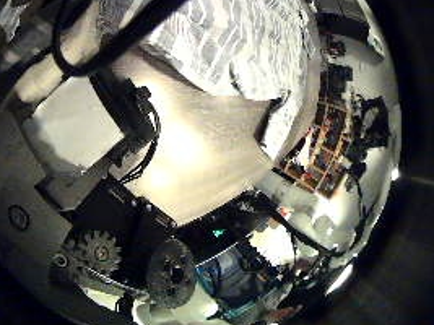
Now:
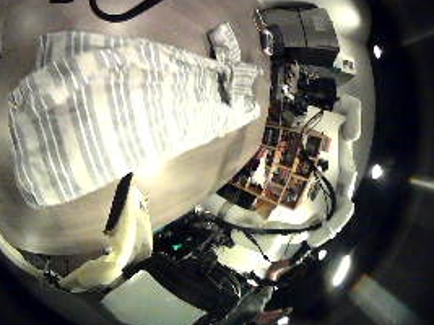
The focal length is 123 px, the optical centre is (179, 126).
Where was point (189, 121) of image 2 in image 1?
[265, 42]
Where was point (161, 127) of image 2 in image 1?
[232, 34]
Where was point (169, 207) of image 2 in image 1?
[229, 183]
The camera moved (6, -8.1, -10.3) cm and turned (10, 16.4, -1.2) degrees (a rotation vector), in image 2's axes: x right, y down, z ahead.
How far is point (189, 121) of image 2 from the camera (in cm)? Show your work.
Same point in image 1: (265, 42)
Lens distortion: too large to triangulate
Estimated depth ≈ 28.4 cm
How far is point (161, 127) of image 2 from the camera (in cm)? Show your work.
Same point in image 1: (232, 34)
Lens distortion: too large to triangulate
Estimated depth ≈ 24.1 cm
